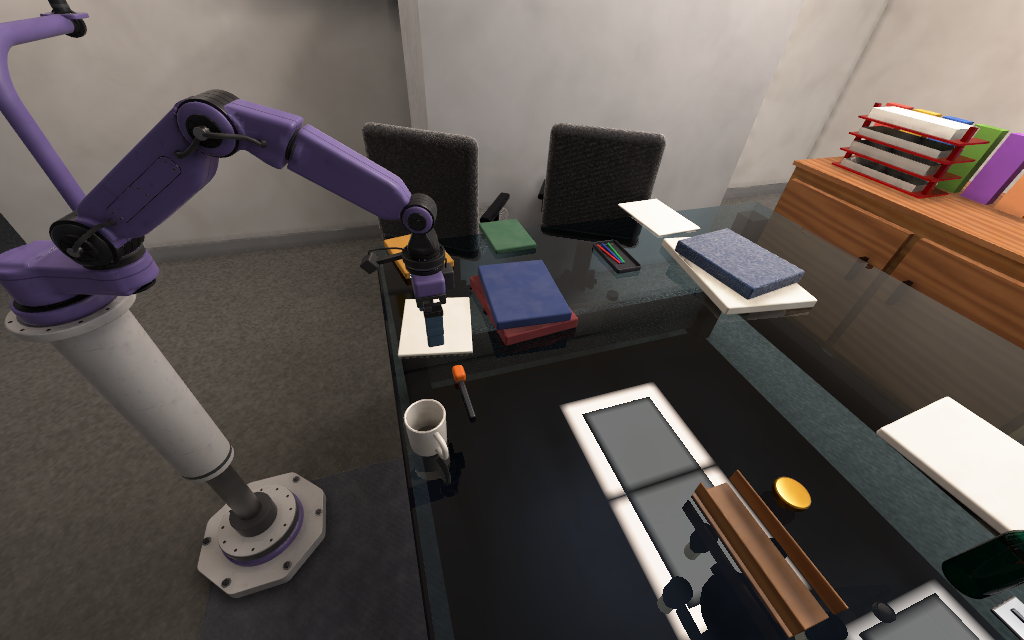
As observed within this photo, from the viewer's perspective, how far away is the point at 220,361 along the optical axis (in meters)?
1.884

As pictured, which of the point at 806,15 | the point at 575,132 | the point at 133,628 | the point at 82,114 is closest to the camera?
the point at 133,628

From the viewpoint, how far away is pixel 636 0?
167.9cm

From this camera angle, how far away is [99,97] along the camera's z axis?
1939 millimetres

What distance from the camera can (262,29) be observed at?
1.969m

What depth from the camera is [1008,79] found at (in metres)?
2.467

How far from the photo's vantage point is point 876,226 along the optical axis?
180.1cm

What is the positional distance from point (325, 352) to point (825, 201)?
2.610 meters

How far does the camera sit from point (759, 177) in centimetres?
365.4

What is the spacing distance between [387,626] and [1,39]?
1.522 m

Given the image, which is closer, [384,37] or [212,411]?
[212,411]

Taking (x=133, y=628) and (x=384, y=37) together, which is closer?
(x=133, y=628)

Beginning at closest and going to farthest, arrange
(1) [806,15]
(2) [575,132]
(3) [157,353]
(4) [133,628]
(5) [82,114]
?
(3) [157,353] → (4) [133,628] → (2) [575,132] → (5) [82,114] → (1) [806,15]

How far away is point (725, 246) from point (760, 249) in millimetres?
113

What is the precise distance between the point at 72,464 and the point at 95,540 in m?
0.382

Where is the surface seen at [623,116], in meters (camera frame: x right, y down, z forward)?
(0.560, -1.023, 1.990)

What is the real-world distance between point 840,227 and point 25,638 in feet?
11.005

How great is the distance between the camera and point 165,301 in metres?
2.193

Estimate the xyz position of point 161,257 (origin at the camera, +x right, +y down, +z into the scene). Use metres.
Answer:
(-2.177, -0.388, 2.459)

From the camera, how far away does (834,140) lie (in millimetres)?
3445

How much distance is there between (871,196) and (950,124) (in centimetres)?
36.7

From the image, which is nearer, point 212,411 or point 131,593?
point 131,593

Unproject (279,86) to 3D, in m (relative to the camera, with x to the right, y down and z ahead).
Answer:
(-1.252, -1.257, 2.132)
